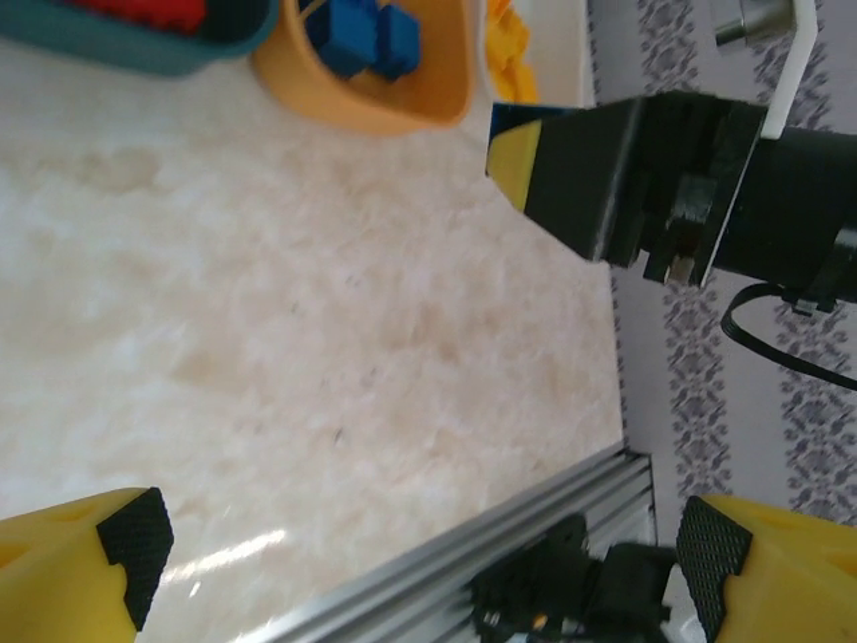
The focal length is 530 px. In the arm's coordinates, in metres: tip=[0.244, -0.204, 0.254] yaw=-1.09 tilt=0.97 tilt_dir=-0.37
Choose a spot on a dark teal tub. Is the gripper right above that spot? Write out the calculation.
Dark teal tub: pixel (236, 26)
Where the gripper would land: (63, 434)
Gap right in the picture ≈ 0.059 m
Gap up in the picture ≈ 0.231 m
Picture right, in the arm's axes = (cos(yaw), sin(yaw)) = (cos(-1.09), sin(-1.09)) = (0.462, -0.887)
Picture up, in the arm's axes = (-sin(yaw), cos(yaw)) = (0.887, 0.462)
Move = gap right × picture right + gap up × picture up = 0.059 × (0.462, -0.887) + 0.231 × (0.887, 0.462) = (0.232, 0.054) m
Goal = tip + move = (0.244, -0.204) + (0.232, 0.054) = (0.476, -0.150) m
Length of the move = √(0.232² + 0.054²) = 0.238 m
Lined up (within 0.02 m)? 0.238 ≥ 0.02, so no
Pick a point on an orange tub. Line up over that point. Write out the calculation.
Orange tub: pixel (430, 97)
Where the gripper would land: (63, 434)
Gap right in the picture ≈ 0.222 m
Gap up in the picture ≈ 0.255 m
Picture right, in the arm's axes = (cos(yaw), sin(yaw)) = (cos(-1.09), sin(-1.09)) = (0.462, -0.887)
Picture up, in the arm's axes = (-sin(yaw), cos(yaw)) = (0.887, 0.462)
Move = gap right × picture right + gap up × picture up = 0.222 × (0.462, -0.887) + 0.255 × (0.887, 0.462) = (0.329, -0.079) m
Goal = tip + move = (0.244, -0.204) + (0.329, -0.079) = (0.573, -0.283) m
Length of the move = √(0.329² + (-0.079)²) = 0.338 m
Lined up before moving (within 0.02 m)? 0.338 ≥ 0.02, so no
